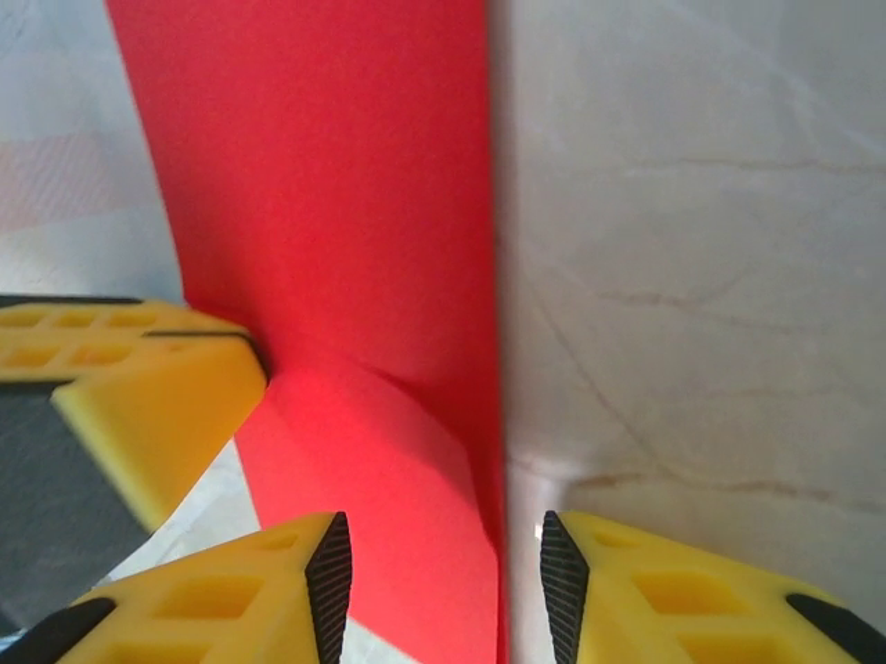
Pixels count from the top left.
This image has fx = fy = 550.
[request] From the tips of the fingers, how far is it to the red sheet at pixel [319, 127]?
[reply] 2.9 inches.
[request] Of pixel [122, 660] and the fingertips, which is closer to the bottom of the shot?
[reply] Pixel [122, 660].
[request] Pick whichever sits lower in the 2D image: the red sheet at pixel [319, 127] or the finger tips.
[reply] The finger tips.
